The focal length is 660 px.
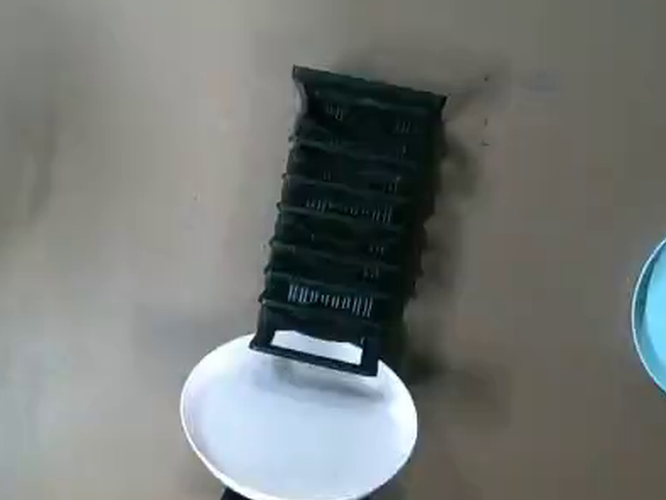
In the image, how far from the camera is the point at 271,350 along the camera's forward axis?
536mm

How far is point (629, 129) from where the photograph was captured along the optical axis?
0.565 metres

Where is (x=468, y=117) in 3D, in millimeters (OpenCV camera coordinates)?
(118, -114, 576)

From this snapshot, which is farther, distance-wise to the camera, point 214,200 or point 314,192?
point 214,200

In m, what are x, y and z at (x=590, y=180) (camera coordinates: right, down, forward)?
(0.224, -0.060, 0.571)

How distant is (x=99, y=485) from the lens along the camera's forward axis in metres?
0.626

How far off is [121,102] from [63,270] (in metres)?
0.164

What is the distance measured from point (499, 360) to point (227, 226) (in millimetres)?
274

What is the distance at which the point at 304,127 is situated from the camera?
55.4 centimetres

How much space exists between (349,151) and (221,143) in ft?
0.411

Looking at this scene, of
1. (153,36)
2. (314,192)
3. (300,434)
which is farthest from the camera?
(153,36)

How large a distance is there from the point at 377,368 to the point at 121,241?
264mm

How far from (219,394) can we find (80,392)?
0.580 ft

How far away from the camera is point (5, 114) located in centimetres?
60.9

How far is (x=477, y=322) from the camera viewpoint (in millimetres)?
587

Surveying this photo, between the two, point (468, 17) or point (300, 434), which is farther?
point (468, 17)

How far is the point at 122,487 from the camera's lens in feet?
2.050

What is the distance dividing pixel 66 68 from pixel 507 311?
451 mm

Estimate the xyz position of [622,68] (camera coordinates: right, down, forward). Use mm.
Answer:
(247, -154, 563)

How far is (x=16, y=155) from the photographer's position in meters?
0.611

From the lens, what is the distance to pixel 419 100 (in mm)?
513

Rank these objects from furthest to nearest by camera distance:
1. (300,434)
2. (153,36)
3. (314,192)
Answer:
(153,36)
(314,192)
(300,434)

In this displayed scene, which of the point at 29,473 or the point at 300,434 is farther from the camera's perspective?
the point at 29,473
